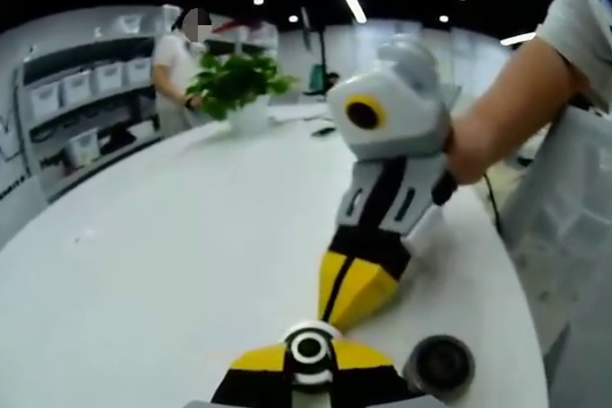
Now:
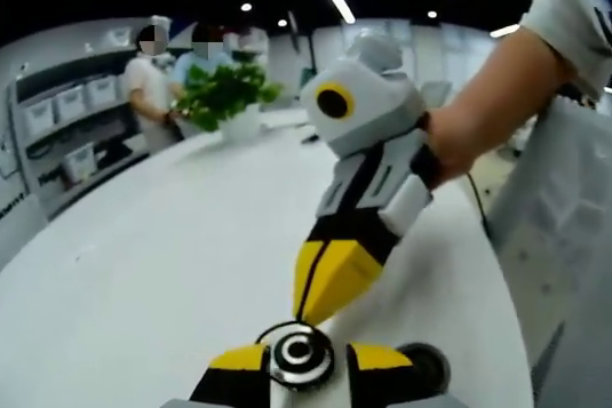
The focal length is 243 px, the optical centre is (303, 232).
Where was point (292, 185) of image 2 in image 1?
[304, 178]
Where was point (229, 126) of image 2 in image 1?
[238, 116]
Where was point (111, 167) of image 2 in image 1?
[114, 153]
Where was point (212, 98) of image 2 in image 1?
[222, 88]
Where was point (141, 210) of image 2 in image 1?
[146, 196]
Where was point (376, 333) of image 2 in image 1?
[398, 329]
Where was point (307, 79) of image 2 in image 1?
[316, 75]
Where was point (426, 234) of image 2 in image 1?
[441, 233]
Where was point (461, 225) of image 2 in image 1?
[475, 226]
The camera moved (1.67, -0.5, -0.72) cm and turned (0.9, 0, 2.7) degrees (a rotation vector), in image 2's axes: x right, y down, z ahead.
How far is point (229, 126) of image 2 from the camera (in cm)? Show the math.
Same point in image 1: (238, 116)
Lens distortion: too large to triangulate
Depth by eye ~ 71.8 cm
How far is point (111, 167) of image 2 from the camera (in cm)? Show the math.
Same point in image 1: (114, 153)
Lens distortion: too large to triangulate
Depth by eye ~ 158.1 cm
